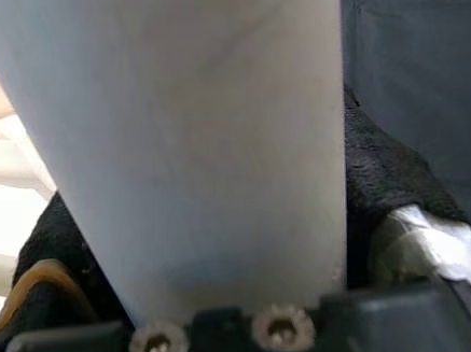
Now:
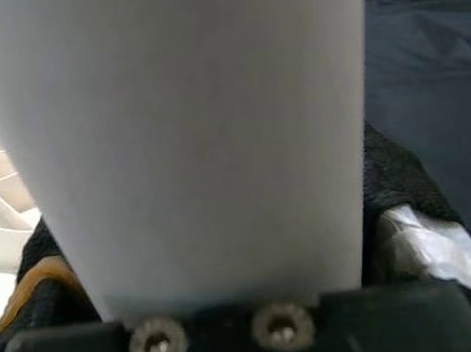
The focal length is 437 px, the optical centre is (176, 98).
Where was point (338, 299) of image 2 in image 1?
on the gripper
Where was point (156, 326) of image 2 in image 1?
on the gripper
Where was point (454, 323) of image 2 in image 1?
on the gripper
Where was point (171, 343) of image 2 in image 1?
on the gripper
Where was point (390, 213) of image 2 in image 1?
moved
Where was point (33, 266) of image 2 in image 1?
on the gripper
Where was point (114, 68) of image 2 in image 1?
out of view
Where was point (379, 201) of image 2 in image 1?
on the gripper
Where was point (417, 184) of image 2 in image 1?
on the gripper
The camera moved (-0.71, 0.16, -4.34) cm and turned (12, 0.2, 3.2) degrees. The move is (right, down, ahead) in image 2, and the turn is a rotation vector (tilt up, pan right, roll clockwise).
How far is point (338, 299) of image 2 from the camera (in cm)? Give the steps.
In image 1: it moves with the camera, so can't triangulate
Depth by eye ≈ 6.0 cm
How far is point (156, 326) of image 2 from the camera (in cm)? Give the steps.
In image 1: it moves with the camera, so can't triangulate
Depth by eye ≈ 6.1 cm
